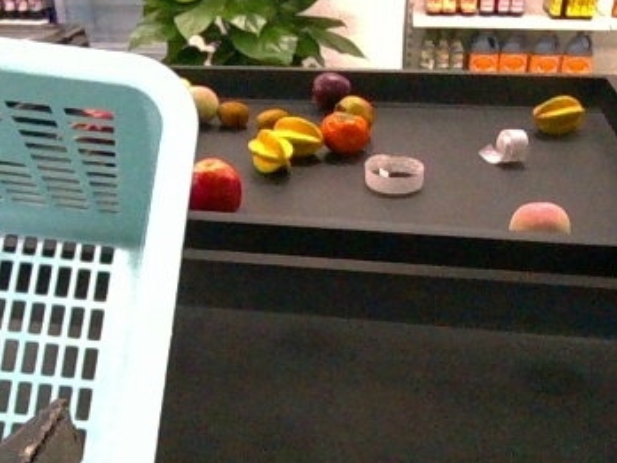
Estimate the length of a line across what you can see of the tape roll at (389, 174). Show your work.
Real size ≈ 9.1 cm
Opposite edges: (366, 174), (422, 174)
Size in the image = 422 − 366 = 56 px
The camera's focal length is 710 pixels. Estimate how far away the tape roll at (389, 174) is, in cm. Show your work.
Depth = focal length × real size ÷ size in the image = 710 × 9.1 ÷ 56 = 115.4 cm
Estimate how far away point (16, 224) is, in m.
0.479
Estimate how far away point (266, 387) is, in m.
0.734
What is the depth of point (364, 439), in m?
0.671
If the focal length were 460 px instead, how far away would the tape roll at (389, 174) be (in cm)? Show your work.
Depth = focal length × real size ÷ size in the image = 460 × 9.1 ÷ 56 = 74.8 cm
